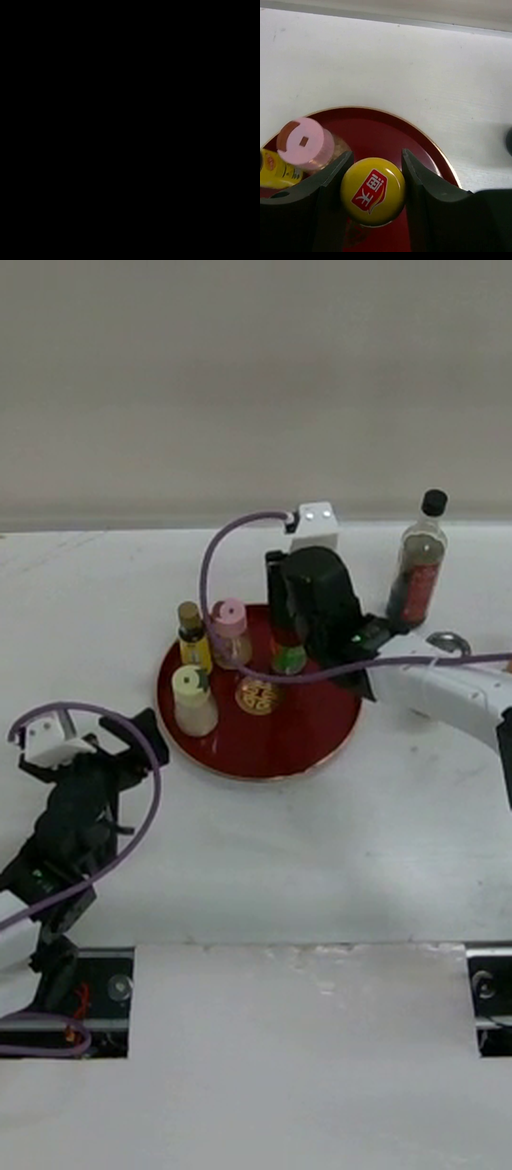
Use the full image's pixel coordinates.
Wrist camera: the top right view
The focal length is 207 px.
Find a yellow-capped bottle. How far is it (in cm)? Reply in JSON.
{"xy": [373, 190], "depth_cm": 9.3}
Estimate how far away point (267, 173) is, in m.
0.20
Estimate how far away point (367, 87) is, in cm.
33.7
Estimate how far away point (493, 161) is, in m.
0.29
